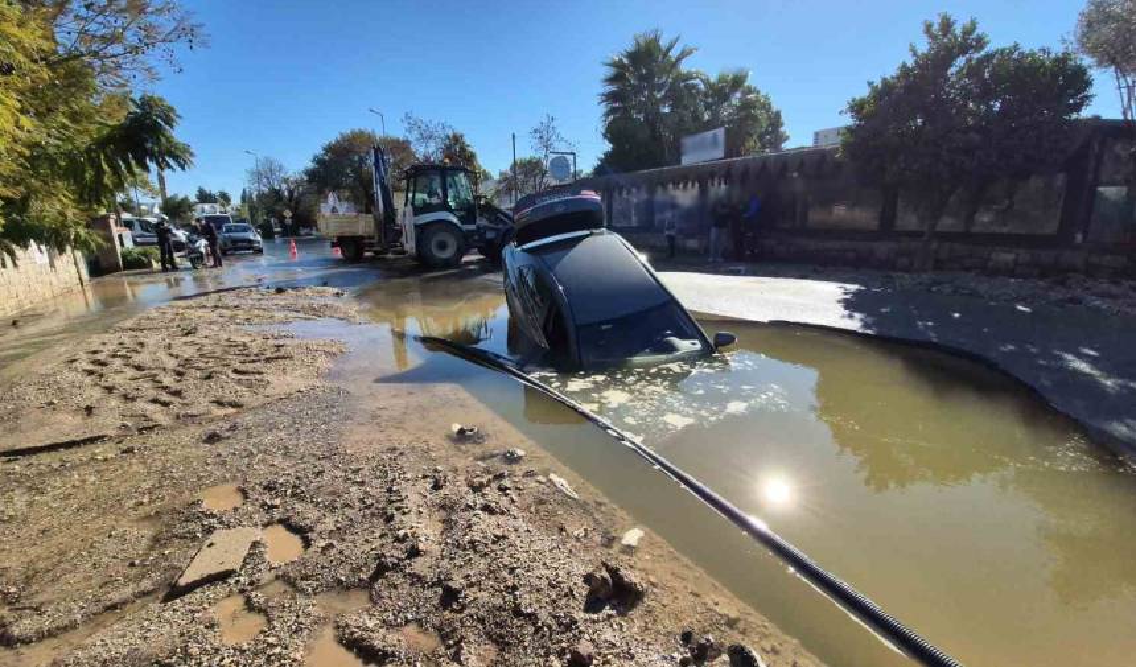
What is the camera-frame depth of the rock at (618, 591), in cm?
222.5
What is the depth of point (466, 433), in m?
4.031
